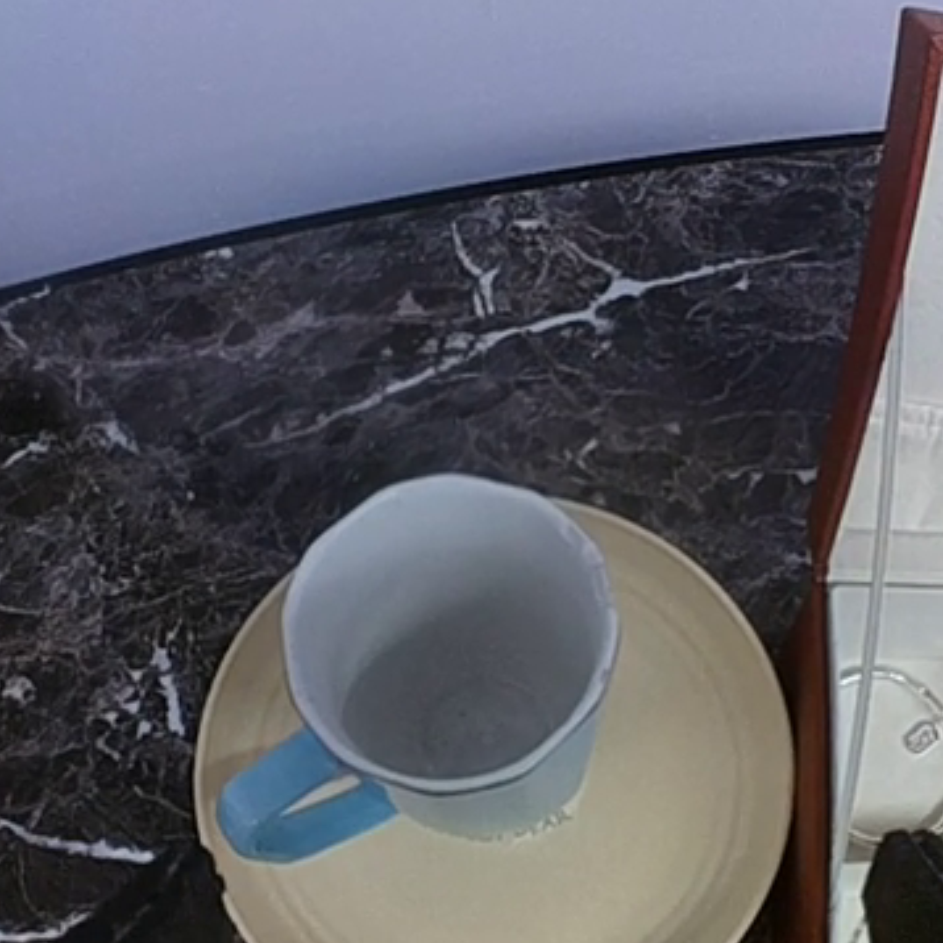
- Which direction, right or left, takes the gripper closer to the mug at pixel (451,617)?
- left
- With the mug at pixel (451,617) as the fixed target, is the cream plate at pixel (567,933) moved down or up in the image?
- up
